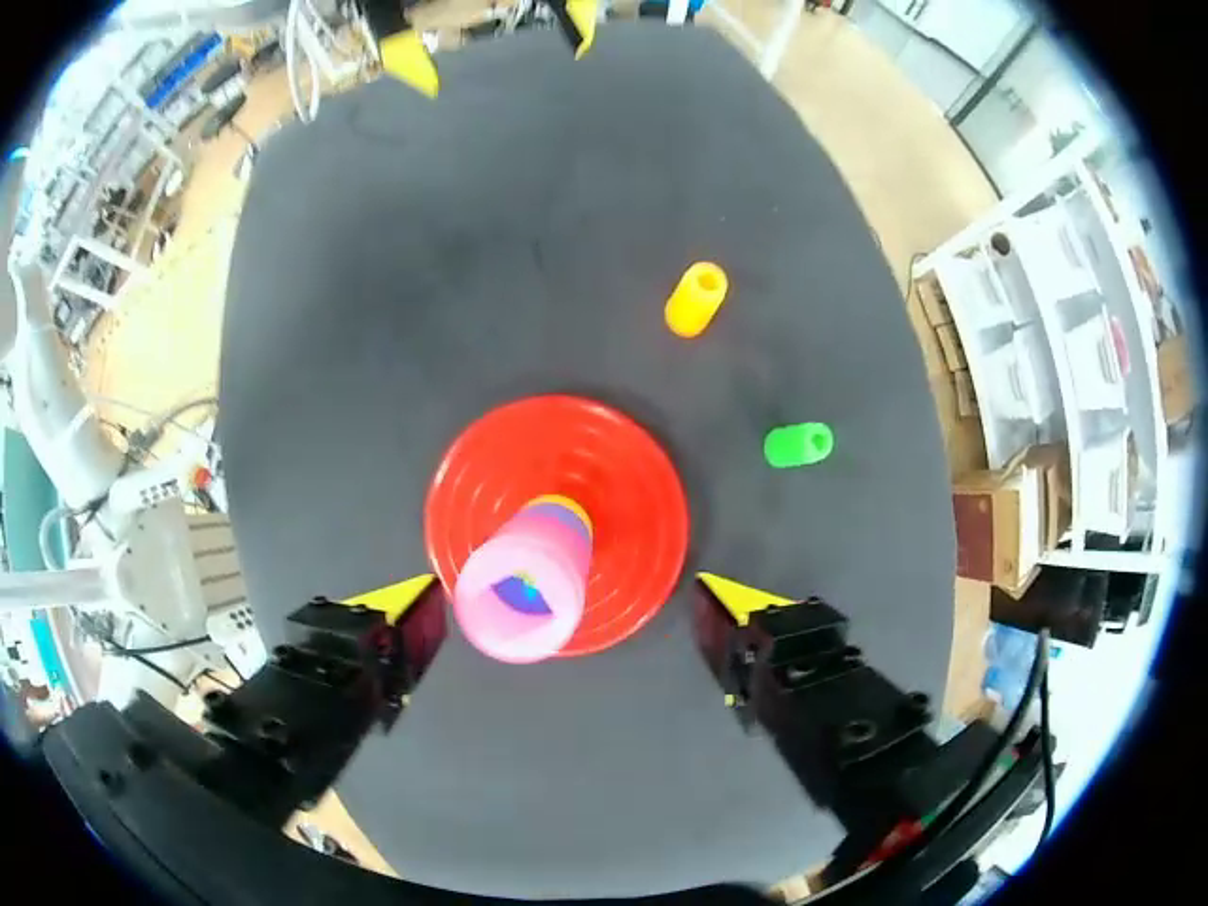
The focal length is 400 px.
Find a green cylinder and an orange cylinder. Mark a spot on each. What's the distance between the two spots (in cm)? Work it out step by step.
Green cylinder: at (789, 444), depth ≈ 23.2 cm
Orange cylinder: at (699, 297), depth ≈ 22.4 cm
Difference across the image ≈ 10.9 cm
Depth difference = 23.2 - 22.4 = 0.8 cm
Distance = √(difference across the image² + depth difference²) = √(10.9² + 0.8²) = 10.9 cm
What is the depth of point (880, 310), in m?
0.27
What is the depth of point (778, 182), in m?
0.28
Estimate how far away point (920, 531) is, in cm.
25.0
